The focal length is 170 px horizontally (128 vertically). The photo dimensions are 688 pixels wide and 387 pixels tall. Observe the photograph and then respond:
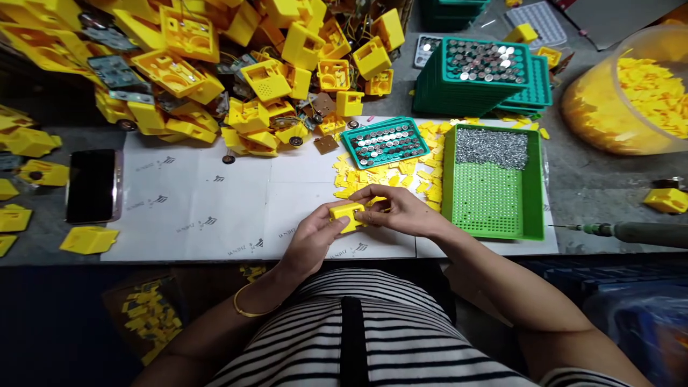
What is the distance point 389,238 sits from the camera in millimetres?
294

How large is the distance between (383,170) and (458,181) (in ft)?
0.44

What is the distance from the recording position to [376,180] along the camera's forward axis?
297 mm

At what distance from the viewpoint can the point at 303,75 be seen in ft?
0.73

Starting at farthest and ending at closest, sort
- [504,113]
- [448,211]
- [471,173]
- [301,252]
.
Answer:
1. [504,113]
2. [471,173]
3. [448,211]
4. [301,252]

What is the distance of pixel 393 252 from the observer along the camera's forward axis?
0.29 m

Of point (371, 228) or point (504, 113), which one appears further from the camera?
point (504, 113)

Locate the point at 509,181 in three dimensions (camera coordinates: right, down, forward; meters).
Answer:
(0.284, -0.029, 0.305)

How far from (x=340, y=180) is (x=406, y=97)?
0.826 feet

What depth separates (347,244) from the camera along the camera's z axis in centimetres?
29.0

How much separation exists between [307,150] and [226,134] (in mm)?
123

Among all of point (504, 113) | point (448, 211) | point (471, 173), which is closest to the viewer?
point (448, 211)

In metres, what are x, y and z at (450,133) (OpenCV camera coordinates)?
(0.177, -0.137, 0.300)

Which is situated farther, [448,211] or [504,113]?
[504,113]

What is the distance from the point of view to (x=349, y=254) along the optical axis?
288mm

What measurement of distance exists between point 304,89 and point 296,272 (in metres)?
0.31

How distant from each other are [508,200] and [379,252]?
25.3cm

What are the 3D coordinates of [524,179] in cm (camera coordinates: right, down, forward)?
(30.9, -3.4, 30.4)

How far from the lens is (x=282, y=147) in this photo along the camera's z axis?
31.3 cm

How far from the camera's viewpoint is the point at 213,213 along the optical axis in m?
0.30

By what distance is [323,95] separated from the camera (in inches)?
10.54

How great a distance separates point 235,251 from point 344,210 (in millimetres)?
212

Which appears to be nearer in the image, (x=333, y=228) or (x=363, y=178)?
(x=333, y=228)
